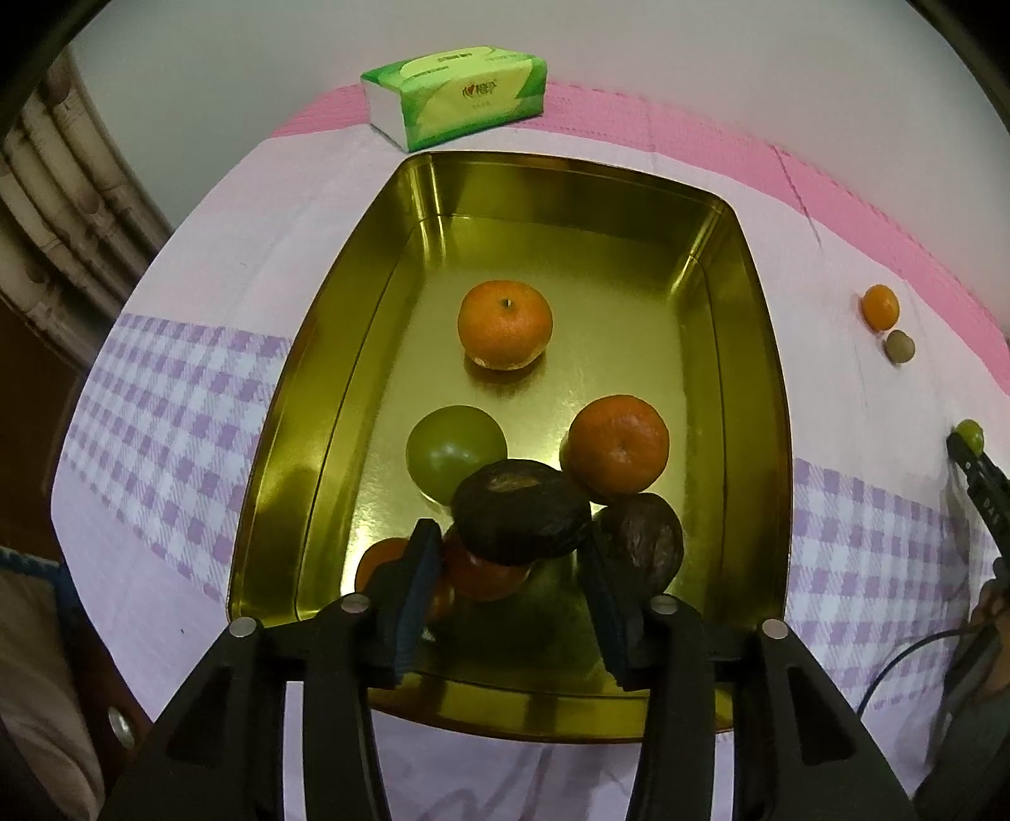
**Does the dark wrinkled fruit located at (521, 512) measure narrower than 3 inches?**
Yes.

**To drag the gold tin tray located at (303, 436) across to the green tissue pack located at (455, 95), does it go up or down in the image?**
Up.

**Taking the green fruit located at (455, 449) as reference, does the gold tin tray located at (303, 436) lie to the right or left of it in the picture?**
Left.

